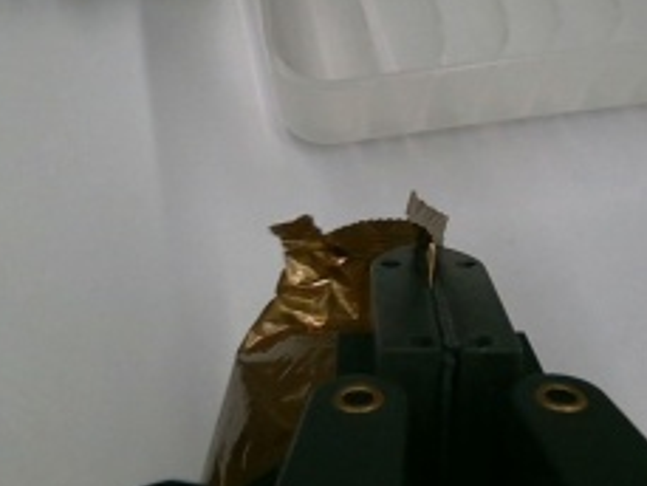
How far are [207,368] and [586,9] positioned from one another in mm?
265

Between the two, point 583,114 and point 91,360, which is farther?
point 583,114

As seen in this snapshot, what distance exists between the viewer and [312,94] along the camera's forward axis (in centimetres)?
24.0

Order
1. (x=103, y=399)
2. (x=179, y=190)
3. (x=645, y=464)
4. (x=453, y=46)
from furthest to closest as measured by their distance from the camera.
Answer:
(x=453, y=46) → (x=179, y=190) → (x=103, y=399) → (x=645, y=464)

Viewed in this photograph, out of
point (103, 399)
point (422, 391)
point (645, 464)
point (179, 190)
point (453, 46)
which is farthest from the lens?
point (453, 46)

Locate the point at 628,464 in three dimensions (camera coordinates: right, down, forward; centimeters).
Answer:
(3.0, 2.2, 5.8)

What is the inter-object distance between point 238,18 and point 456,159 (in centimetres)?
12.7

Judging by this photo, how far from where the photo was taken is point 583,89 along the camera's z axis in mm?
269

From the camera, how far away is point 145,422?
219mm

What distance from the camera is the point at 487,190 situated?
0.269 metres

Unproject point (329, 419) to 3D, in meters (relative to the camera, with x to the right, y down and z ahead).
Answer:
(0.001, 0.020, 0.067)

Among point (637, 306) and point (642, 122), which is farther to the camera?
point (642, 122)

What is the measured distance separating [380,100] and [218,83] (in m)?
0.082

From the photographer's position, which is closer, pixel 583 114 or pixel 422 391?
pixel 422 391

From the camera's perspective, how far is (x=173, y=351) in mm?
231

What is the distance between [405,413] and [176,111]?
0.774 ft

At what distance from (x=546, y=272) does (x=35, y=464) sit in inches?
8.07

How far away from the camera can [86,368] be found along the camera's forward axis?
22.6 centimetres

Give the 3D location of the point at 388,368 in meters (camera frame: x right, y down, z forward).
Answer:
(0.009, 0.017, 0.082)

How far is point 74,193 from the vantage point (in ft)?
0.842

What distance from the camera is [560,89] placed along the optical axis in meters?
0.265

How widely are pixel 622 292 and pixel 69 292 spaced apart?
0.732 feet

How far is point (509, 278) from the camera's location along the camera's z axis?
251 mm
